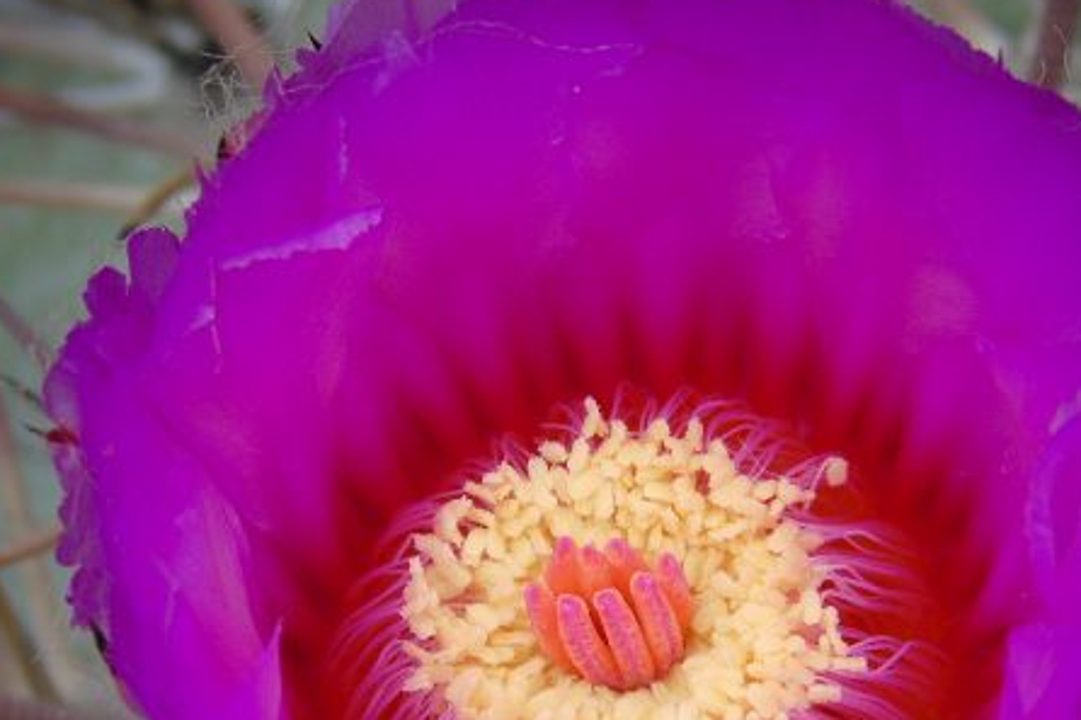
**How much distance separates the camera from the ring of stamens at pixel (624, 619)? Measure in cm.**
14.3 cm

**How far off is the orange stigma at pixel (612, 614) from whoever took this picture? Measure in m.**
0.143 m

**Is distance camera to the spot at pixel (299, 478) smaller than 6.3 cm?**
No

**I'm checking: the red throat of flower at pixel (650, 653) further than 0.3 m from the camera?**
No

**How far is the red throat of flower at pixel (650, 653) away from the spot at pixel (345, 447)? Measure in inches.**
0.7 in

